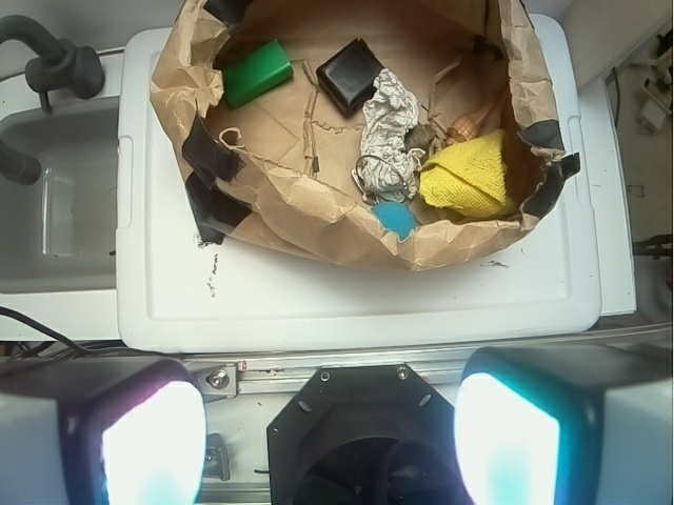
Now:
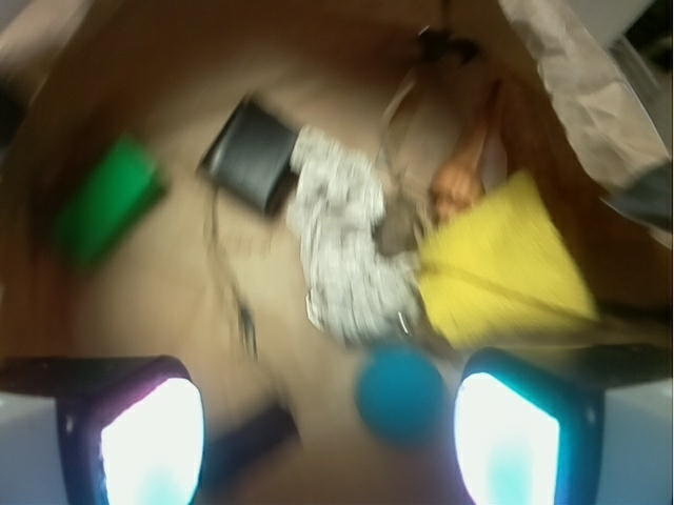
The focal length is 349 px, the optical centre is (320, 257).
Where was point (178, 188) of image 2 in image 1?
[297, 80]
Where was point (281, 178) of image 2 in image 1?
[361, 94]
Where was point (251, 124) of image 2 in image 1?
[355, 56]
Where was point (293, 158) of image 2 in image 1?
[374, 83]
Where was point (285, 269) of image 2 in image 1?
[346, 150]
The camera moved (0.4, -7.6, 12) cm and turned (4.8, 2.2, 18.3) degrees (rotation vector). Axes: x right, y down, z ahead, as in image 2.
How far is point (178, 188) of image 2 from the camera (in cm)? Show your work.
Same point in image 1: (297, 80)
Lens distortion: small
Corrected for the turn = (297, 80) rotated by (-4.8, -2.2, -18.3) degrees = (236, 131)
Parallax in x = 236 - 178 = 58 px
Pixels from centre = 236 - 320 = -84 px
Depth = (focal length · move right - pixels from centre · move ahead) / parallax = (349 · 0.4 - (-84) · 12) / 58 = (139.6 - (-1008)) / 58 = 1147.6 / 58 = 19.8 cm
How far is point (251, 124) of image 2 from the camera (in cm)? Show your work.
Same point in image 1: (355, 56)
Lens distortion: small
Corrected for the turn = (355, 56) rotated by (-4.8, -2.2, -18.3) degrees = (283, 94)
Parallax in x = 283 - 251 = 32 px
Pixels from centre = 283 - 320 = -37 px
Depth = (focal length · move right - pixels from centre · move ahead) / parallax = (349 · 0.4 - (-37) · 12) / 32 = (139.6 - (-444)) / 32 = 583.6 / 32 = 18.2 cm
